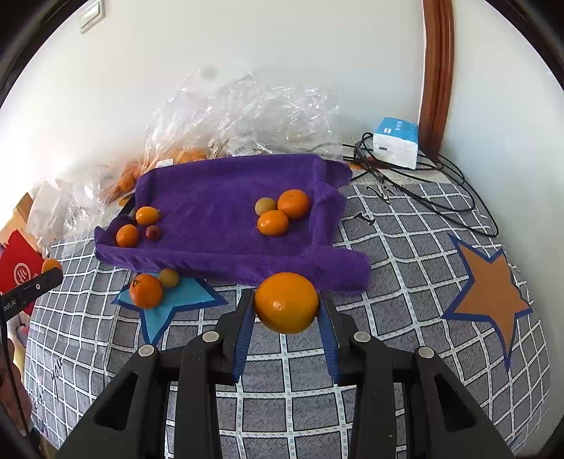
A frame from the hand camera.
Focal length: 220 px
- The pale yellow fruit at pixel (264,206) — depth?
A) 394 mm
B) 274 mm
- B
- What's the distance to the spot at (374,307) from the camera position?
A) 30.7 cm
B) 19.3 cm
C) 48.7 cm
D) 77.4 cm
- B
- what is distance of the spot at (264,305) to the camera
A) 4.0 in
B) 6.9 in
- A
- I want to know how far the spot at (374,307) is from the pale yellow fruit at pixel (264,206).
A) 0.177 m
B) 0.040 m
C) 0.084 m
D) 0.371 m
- A
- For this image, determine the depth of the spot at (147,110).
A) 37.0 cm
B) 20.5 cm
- A
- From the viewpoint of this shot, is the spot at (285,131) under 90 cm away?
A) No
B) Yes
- B
